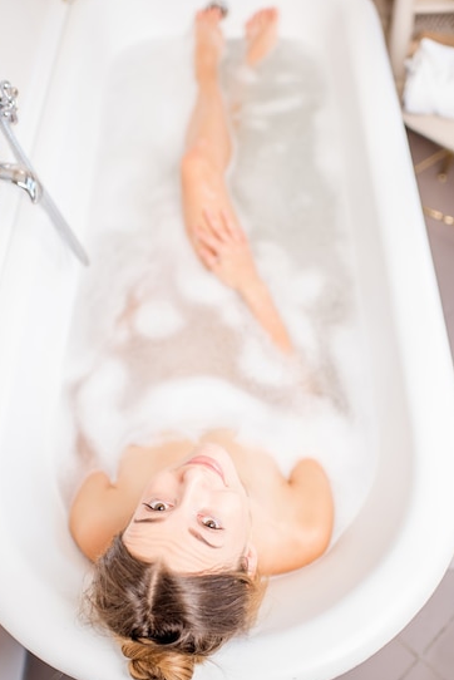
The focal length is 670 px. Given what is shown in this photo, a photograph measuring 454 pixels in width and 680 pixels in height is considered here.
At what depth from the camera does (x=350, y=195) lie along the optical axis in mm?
1624

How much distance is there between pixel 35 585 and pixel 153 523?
199 millimetres

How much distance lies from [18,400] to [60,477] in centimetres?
19

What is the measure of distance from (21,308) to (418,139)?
58.3 inches

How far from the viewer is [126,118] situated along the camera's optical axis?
1.93m

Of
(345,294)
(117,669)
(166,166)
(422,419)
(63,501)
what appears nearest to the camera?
(117,669)

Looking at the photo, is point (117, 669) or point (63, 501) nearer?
point (117, 669)

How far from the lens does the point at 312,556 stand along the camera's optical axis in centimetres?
113

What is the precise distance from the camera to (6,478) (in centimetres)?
112

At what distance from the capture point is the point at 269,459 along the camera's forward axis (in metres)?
1.31

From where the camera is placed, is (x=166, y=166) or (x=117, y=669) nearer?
(x=117, y=669)

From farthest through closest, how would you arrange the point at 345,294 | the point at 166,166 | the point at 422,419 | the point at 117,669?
1. the point at 166,166
2. the point at 345,294
3. the point at 422,419
4. the point at 117,669

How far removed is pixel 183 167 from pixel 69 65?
0.40 meters

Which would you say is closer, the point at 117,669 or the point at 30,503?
the point at 117,669

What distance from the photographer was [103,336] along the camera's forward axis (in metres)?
1.53

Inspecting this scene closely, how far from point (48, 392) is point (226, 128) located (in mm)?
885

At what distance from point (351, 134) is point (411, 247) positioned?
0.49 meters

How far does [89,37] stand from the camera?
1.85m

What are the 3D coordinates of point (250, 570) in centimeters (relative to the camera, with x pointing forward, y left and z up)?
(100, -3, -35)

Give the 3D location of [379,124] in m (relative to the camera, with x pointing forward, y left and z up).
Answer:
(1.49, -0.34, 0.47)

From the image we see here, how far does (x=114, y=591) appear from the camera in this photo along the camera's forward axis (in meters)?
0.92

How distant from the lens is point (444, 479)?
3.33ft

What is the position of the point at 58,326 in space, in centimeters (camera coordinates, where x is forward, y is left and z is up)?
(149, 38, 3)
